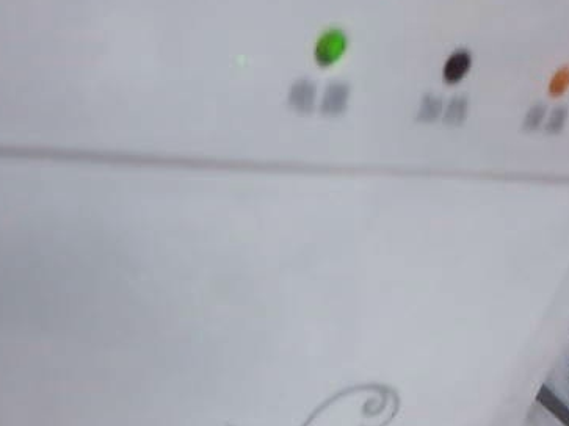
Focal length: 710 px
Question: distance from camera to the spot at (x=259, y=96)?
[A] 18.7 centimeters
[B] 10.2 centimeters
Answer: B

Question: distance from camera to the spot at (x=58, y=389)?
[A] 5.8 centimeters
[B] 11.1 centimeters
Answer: B

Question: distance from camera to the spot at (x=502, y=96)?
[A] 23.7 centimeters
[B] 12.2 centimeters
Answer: B

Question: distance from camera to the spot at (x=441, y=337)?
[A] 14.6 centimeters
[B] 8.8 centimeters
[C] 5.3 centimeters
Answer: A

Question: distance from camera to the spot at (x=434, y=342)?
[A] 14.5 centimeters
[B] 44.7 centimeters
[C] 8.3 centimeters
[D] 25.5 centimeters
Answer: A

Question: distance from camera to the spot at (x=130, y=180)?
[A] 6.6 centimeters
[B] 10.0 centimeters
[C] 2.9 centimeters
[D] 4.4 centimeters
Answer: B

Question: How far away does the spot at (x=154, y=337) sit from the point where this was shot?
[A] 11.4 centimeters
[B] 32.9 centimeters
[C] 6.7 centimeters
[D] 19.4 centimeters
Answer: A

